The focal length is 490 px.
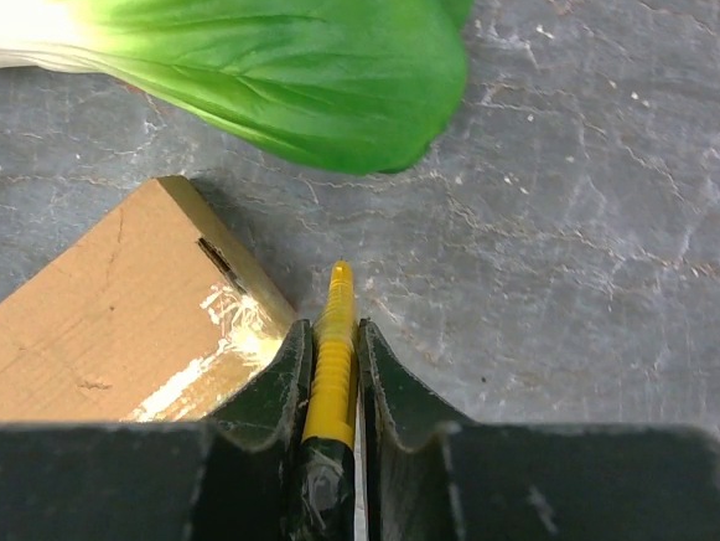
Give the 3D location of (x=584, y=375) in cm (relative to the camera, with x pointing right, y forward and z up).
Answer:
(12.6, 27.6, -5.9)

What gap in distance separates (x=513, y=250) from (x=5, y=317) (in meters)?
0.240

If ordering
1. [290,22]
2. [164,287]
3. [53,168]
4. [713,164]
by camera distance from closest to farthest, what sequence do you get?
[290,22] < [164,287] < [53,168] < [713,164]

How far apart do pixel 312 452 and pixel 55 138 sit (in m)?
0.228

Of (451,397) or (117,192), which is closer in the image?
(117,192)

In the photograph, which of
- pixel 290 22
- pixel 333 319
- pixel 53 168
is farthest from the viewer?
pixel 53 168

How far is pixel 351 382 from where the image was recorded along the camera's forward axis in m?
0.109

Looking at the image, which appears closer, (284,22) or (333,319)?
(333,319)

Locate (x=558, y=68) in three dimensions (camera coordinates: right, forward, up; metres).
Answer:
(0.100, 0.246, 0.101)

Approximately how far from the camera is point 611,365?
0.906 ft

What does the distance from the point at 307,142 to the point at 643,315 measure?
21.0 cm

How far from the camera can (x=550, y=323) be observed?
0.269 metres

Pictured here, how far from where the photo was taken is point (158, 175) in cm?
23.9

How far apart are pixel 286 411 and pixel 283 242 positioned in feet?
0.571

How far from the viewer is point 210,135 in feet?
0.781

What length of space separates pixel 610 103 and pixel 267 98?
0.178 meters

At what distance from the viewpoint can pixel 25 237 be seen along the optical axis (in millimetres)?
239

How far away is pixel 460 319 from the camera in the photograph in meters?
0.264

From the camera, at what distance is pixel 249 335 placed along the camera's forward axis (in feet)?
0.672

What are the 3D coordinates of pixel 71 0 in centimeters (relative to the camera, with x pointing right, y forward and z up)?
(-10.5, 17.2, 9.8)

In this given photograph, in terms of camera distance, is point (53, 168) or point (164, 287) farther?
point (53, 168)

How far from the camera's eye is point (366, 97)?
17.8 cm
